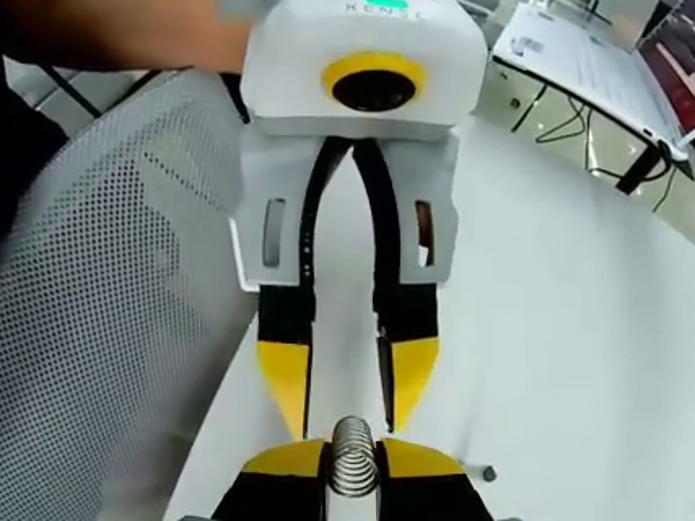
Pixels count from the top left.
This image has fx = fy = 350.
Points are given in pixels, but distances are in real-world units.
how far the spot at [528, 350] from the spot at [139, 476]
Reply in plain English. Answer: The spot at [528, 350] and the spot at [139, 476] sit about 34.7 cm from each other.
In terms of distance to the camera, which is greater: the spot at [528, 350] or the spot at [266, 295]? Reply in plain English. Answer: In terms of distance to the camera, between the spot at [528, 350] and the spot at [266, 295] the larger belongs to the spot at [528, 350].
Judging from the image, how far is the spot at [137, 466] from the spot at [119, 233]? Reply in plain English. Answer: The distance from the spot at [137, 466] to the spot at [119, 233] is 17.5 cm.
